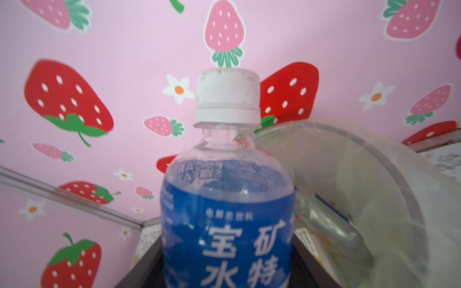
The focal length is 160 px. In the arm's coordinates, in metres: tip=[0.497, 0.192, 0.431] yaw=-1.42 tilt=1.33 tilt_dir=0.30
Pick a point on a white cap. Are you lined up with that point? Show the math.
White cap: at (228, 87)
Spot straight below the gripper: (226, 232)
Gap right in the image ≈ 0.039 m
Gap up in the image ≈ 0.023 m
Image right, in the arm's axes = (cos(yaw), sin(yaw)) = (cos(-1.42), sin(-1.42)) = (0.150, -0.989)
Image up, in the arm's axes = (-sin(yaw), cos(yaw)) = (0.989, 0.150)
Move = gap right × image right + gap up × image up = 0.039 × (0.150, -0.989) + 0.023 × (0.989, 0.150) = (0.029, -0.035) m
Target = tip + move = (0.497, 0.192) + (0.029, -0.035) = (0.526, 0.157) m
Distance to move = √(0.029² + (-0.035)²) = 0.045 m
Lined up (within 0.02 m)? 0.045 ≥ 0.02, so no
